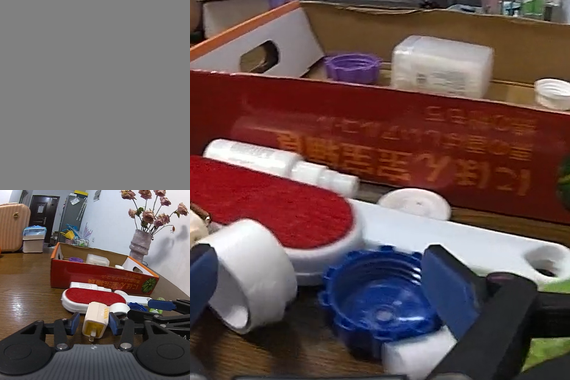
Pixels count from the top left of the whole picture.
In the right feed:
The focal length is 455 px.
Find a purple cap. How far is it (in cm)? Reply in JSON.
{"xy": [352, 65], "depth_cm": 44.4}
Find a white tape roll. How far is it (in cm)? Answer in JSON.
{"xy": [253, 282], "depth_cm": 16.6}
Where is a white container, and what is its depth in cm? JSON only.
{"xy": [442, 65], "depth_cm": 38.6}
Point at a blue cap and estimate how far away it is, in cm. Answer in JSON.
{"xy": [378, 301], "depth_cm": 18.3}
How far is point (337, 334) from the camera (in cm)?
17.4
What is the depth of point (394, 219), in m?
0.222
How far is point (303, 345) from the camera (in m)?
0.181
